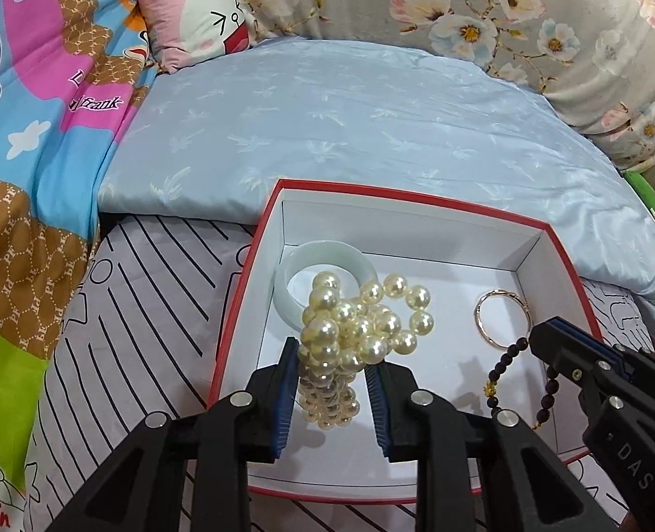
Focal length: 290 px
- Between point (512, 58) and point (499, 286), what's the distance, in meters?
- I'd say 0.928 m.
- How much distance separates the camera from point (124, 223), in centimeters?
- It's about 23.6 cm away.
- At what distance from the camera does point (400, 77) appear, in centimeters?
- About 53.7 cm.
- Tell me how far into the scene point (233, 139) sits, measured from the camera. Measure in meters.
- Around 0.275 m.
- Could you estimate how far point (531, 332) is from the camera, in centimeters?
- That's 12.3 cm.
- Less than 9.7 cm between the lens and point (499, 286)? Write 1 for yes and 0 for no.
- 0
